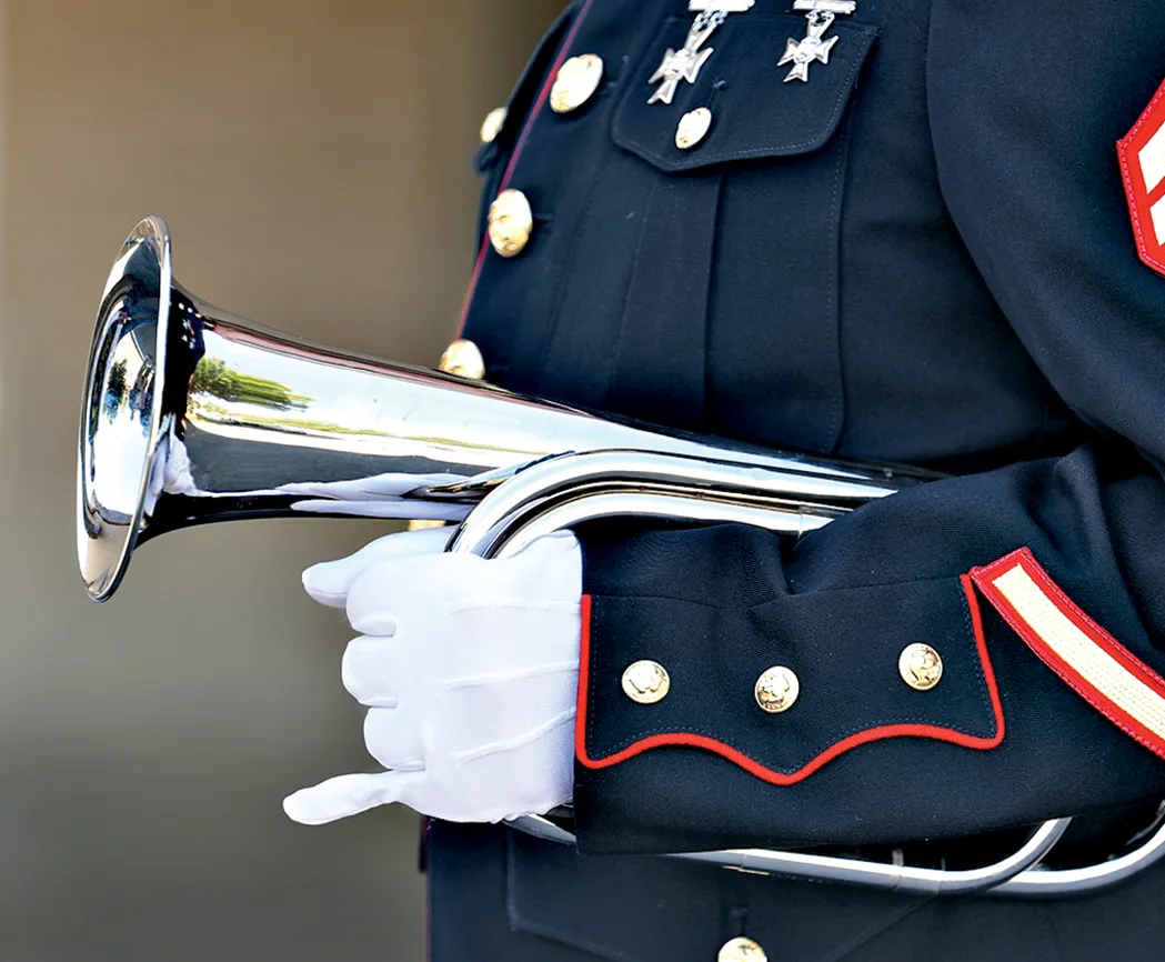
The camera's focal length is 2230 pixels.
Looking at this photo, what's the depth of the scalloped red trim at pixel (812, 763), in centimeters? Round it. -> Around 68 cm.
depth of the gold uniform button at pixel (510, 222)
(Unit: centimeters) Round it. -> 83 cm from the camera.
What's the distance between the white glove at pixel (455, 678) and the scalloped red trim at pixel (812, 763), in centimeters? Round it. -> They're about 11 cm apart.
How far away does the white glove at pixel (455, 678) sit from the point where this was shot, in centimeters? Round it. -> 68 cm or so.
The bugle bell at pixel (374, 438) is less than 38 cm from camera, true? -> no
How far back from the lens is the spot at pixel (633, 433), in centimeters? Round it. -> Looks like 76 cm.
